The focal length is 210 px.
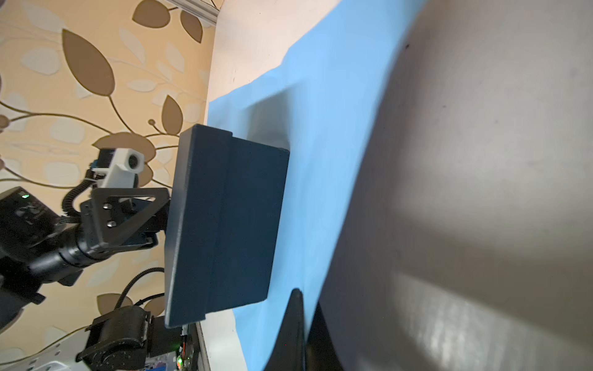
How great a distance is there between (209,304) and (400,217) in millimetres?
137

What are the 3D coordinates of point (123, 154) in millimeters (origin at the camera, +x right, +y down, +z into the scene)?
(-267, -36, 307)

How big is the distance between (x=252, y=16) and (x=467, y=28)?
343mm

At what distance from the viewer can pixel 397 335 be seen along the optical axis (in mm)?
89

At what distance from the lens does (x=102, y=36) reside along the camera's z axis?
21.82 inches

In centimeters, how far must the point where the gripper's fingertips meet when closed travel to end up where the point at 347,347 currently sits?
4.3

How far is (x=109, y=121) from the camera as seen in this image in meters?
0.578

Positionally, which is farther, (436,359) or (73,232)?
(73,232)

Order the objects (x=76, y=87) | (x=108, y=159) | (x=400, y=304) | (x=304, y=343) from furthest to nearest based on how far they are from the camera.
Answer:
(x=76, y=87) > (x=108, y=159) > (x=400, y=304) > (x=304, y=343)

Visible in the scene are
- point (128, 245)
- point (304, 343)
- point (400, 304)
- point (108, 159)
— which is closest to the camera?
point (304, 343)

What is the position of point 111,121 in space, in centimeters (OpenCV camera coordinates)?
(-53.9, -15.6, 58.0)

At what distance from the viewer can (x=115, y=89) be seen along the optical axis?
1.898 ft

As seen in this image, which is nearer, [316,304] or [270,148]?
[316,304]

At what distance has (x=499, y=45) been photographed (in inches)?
2.63

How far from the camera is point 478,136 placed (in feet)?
0.227

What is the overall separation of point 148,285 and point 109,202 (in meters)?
0.574

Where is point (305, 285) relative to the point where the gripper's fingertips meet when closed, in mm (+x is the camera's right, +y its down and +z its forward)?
(2, 14, 43)

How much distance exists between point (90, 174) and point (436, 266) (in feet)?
1.384

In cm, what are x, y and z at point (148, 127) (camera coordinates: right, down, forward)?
(-47.0, -15.2, 62.6)

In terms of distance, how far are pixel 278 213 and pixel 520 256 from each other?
0.442 feet

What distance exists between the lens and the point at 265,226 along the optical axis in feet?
0.529

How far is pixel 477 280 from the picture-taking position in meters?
0.068

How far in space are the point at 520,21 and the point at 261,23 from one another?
286mm

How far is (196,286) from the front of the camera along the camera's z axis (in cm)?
13.7

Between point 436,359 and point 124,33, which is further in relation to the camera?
point 124,33

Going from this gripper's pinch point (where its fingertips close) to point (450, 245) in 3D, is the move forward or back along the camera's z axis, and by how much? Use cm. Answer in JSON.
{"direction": "back", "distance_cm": 1.9}

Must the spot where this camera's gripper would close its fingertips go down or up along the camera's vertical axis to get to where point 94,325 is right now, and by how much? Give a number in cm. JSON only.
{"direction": "down", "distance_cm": 18.4}
